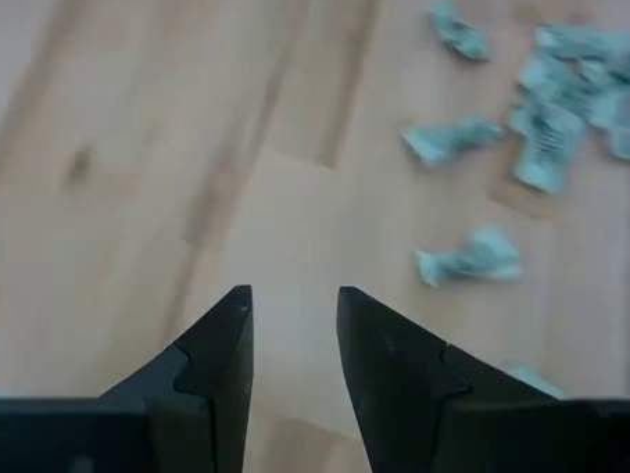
The side-to-side move that centers the gripper on the pale green packet at [489, 258] is 4.3 inches right.
Depth-wise, along the approach, the pale green packet at [489, 258] lies in front of the fingers by 4.6 inches.
